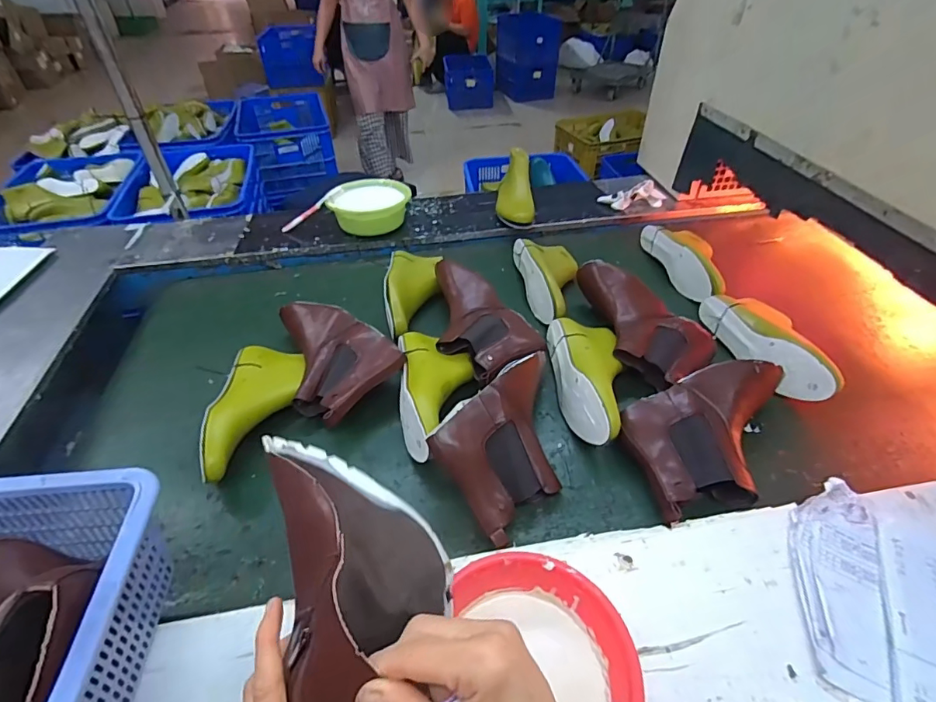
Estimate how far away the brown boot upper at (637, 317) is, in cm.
83.6
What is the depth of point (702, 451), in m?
0.61
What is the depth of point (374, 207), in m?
1.09
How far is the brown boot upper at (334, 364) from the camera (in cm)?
77.7
